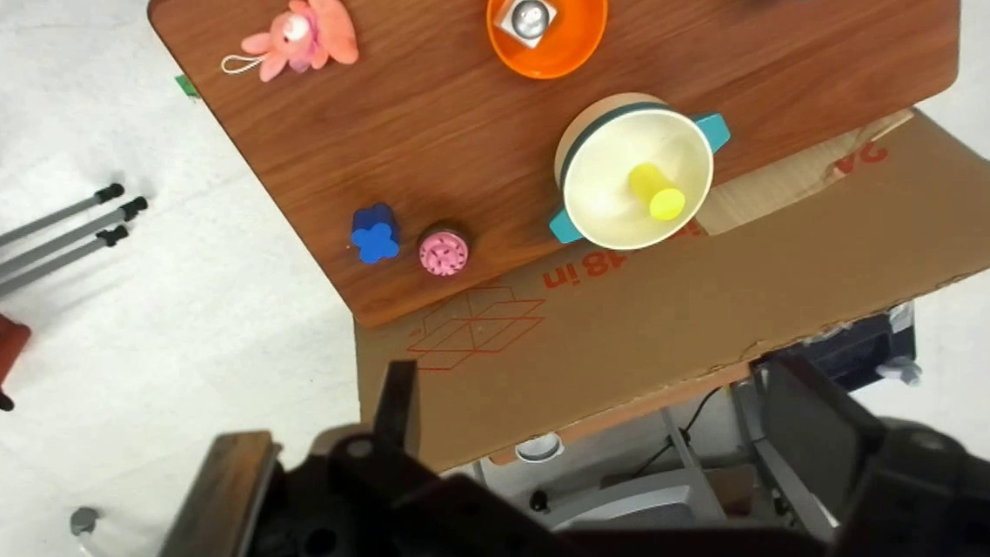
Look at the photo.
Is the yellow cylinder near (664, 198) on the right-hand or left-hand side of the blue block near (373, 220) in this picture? right
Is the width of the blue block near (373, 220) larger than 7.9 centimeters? nope
